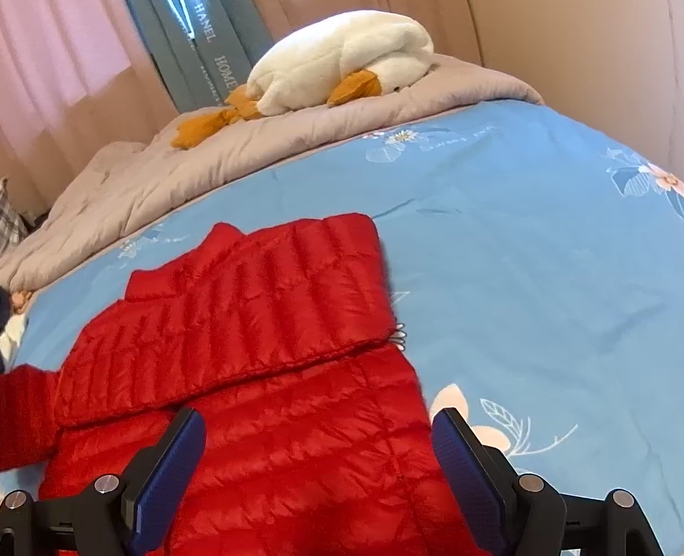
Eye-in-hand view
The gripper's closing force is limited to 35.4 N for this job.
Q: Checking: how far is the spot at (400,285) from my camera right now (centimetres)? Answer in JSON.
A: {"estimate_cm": 33.6}
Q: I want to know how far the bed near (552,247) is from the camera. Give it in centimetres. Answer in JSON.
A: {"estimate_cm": 31.8}
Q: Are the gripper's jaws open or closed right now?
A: Open
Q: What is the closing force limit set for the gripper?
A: The gripper's closing force is limited to 35.4 N.
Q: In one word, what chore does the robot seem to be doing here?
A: Folding
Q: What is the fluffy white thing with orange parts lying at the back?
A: A plush toy
